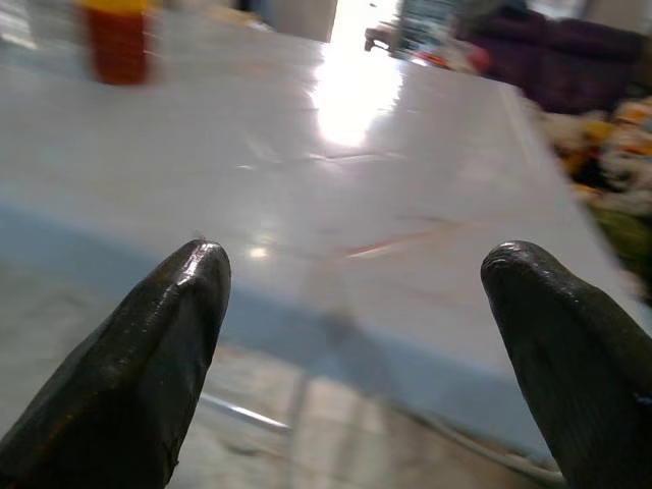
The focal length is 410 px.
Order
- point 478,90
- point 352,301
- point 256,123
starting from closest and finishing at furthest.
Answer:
point 352,301, point 256,123, point 478,90

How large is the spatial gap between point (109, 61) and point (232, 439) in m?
0.729

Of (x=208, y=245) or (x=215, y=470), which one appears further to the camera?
(x=215, y=470)

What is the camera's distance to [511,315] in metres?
0.090

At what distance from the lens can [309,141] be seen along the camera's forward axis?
1.203 feet

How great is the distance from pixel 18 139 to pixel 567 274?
329 millimetres

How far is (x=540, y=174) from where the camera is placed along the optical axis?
0.404 meters

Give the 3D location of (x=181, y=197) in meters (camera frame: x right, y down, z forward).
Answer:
(-0.088, -0.025, 0.251)

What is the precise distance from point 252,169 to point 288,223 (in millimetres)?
74

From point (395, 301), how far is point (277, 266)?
0.061 meters

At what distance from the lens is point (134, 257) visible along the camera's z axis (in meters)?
0.213

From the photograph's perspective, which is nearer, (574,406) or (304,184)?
(574,406)

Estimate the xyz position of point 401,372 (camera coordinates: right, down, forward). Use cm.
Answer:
(3.4, 6.1, 18.8)

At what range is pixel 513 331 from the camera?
89 millimetres

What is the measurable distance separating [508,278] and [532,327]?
13 mm

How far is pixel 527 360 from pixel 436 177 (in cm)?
28.0

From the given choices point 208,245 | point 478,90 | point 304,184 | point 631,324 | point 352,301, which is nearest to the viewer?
point 631,324

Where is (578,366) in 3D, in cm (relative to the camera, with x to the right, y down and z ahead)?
(4.2, 2.1, 6.8)

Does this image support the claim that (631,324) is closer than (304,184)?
Yes

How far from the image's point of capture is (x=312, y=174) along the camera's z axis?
0.308m

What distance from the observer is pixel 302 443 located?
83.8 centimetres

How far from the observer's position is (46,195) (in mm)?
230

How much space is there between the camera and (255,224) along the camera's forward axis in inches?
9.40
